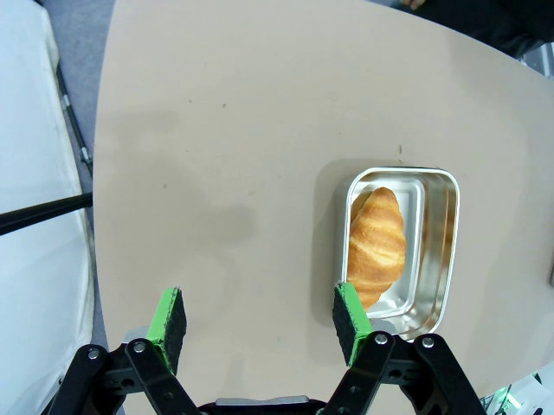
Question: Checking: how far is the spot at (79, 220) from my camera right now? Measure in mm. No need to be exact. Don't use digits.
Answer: one thousand twenty-six millimetres

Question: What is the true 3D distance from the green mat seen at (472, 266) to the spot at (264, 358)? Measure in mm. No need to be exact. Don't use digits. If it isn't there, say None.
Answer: None

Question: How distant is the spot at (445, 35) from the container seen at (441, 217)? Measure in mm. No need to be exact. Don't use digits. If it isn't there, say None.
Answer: two hundred twenty-nine millimetres

